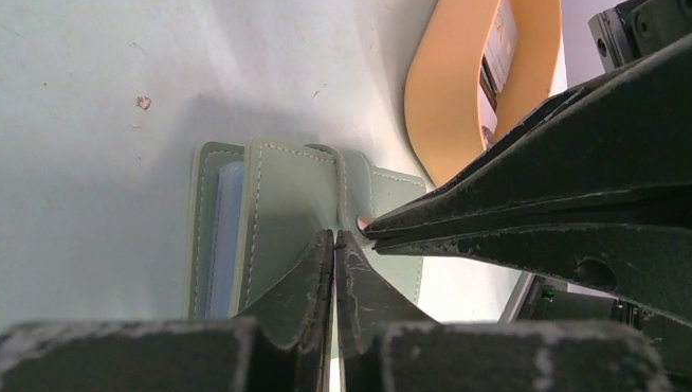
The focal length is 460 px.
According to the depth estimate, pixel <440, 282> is 277 mm from the camera.
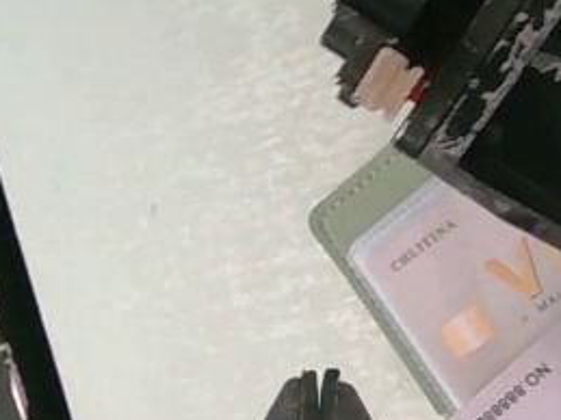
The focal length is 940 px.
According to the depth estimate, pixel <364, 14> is 135 mm from the camera.
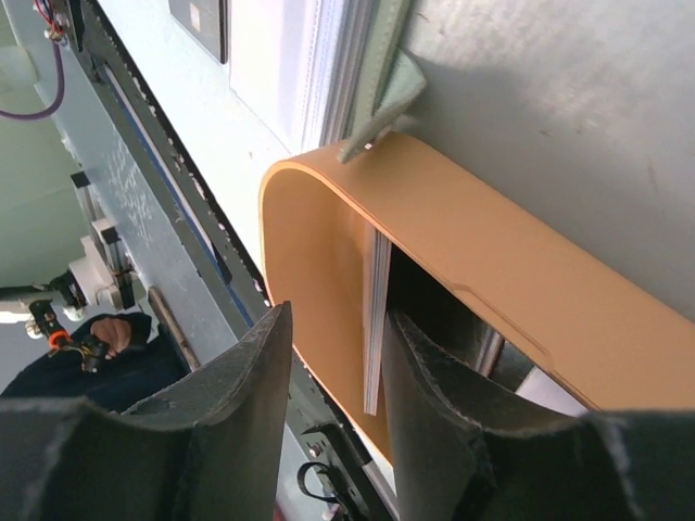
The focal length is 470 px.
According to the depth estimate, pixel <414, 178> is 132 mm from the camera.
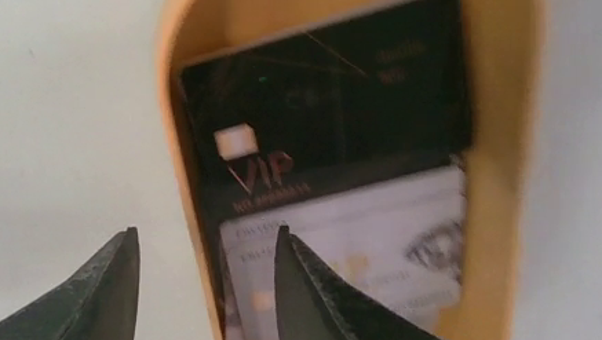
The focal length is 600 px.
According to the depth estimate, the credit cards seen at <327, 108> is 180 mm from the camera.
